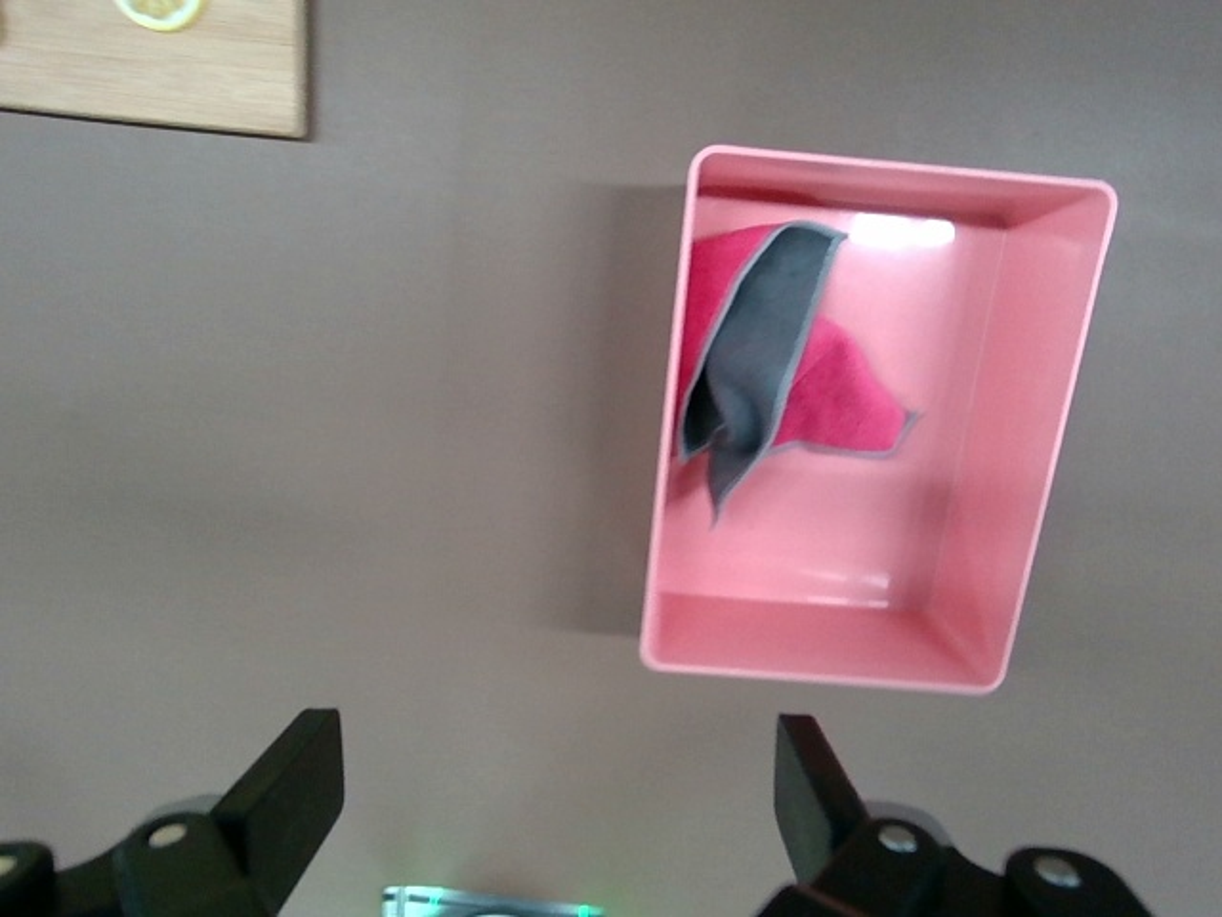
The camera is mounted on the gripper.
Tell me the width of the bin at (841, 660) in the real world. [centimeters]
approx. 24.8cm

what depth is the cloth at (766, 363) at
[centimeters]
approx. 48.6cm

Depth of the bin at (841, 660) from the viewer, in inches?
approx. 19.7in

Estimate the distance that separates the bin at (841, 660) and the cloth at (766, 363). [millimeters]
approx. 207mm

